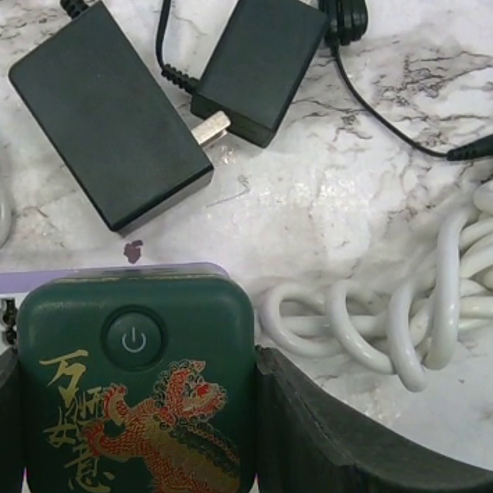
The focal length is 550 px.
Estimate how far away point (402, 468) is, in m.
0.07
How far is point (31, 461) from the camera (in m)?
0.13
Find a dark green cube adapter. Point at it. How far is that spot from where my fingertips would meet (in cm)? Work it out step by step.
Where the fingertips would meet: at (153, 364), depth ≈ 14.9 cm
Dark green cube adapter: at (138, 358), depth ≈ 12.5 cm
Forward = object depth - fingertip depth = 12.5 - 14.9 = -2.4 cm
Right of the fingertips ≈ -0.3 cm
Down from the fingertips ≈ -0.4 cm
Total distance = √(forward² + right² + down²) = √((-2.4)² + (-0.3)² + (-0.4)²) = 2.5 cm
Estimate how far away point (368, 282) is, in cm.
22.5
